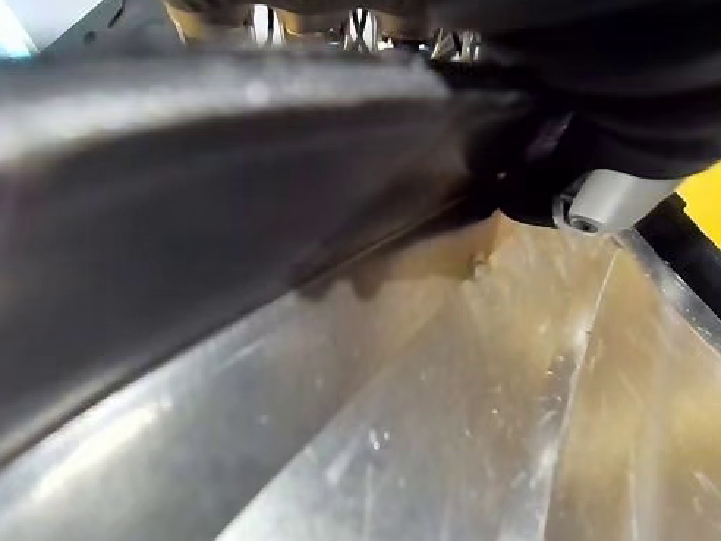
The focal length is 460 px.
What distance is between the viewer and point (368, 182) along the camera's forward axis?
7.8cm

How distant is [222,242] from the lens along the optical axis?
0.064 m

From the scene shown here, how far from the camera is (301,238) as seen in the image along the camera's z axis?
75mm

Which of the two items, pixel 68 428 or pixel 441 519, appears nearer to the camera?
pixel 68 428

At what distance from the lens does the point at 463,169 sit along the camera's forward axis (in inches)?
3.74

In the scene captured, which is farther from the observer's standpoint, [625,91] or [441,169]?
[441,169]

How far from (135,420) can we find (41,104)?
1.74 inches

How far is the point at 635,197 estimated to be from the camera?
0.095 meters

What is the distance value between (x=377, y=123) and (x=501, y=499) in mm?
86

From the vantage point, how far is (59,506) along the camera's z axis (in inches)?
2.35

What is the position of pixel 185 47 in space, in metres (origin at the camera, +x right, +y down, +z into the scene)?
(-0.021, -0.027, 0.055)

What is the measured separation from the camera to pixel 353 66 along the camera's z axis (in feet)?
0.212

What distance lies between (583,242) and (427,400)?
3.45 inches

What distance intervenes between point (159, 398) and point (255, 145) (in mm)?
41

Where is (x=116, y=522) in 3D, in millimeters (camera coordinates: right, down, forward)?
(-33, 35, 62)

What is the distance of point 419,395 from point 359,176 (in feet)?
0.166

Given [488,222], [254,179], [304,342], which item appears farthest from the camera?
[488,222]

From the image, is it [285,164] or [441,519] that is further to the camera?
[441,519]

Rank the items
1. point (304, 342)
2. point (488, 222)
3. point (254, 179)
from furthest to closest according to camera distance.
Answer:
1. point (488, 222)
2. point (304, 342)
3. point (254, 179)

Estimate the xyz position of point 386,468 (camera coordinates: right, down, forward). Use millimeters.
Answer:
(5, 38, 90)

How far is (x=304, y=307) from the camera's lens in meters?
0.086

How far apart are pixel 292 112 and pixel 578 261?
0.119 m

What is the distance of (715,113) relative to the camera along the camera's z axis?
0.066 m
